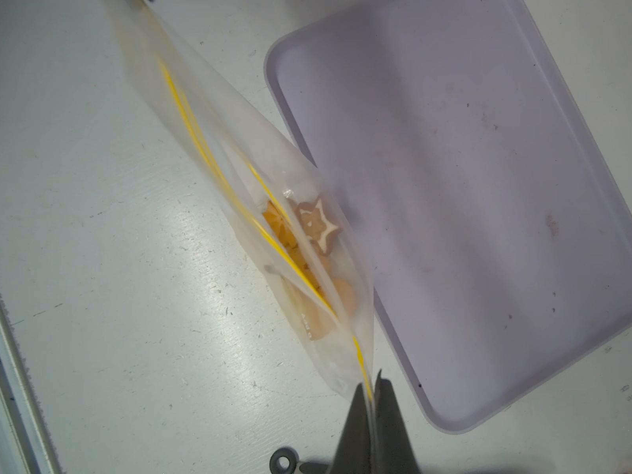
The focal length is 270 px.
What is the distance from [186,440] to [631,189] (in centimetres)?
51.7

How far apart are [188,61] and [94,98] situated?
95 millimetres

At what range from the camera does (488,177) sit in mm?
263

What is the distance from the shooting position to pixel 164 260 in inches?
10.57

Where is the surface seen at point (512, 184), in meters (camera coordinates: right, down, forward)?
(0.211, -0.053, 0.261)

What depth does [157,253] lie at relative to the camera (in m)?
0.270

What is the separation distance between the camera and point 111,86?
29.3 centimetres

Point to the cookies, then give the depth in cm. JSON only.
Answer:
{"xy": [319, 228], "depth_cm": 25.3}

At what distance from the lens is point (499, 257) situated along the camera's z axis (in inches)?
9.94

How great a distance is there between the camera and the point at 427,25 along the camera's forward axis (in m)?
0.285

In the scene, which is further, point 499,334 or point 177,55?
point 177,55

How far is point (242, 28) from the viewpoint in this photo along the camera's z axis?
11.57 inches

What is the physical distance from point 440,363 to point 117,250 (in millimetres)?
322

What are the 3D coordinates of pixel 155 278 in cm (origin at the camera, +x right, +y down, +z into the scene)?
(-14.7, 3.7, 26.7)

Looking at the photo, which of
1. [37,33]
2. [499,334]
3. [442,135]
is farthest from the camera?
[37,33]

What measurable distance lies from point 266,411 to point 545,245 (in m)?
0.319

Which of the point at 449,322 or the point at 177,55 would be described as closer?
the point at 449,322

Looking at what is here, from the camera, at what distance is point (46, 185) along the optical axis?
28.4cm
